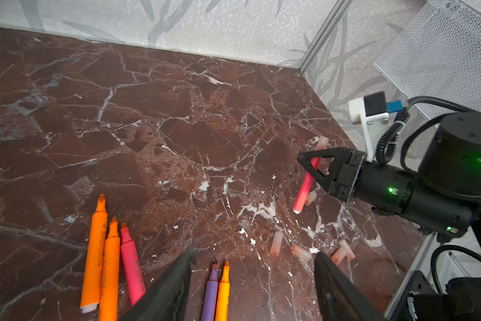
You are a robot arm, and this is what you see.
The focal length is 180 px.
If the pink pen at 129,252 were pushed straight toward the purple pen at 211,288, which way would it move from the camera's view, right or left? right
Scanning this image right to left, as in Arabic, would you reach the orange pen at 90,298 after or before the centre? after
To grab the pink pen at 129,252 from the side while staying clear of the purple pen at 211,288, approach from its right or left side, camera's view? left
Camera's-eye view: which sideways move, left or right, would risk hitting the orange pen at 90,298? left
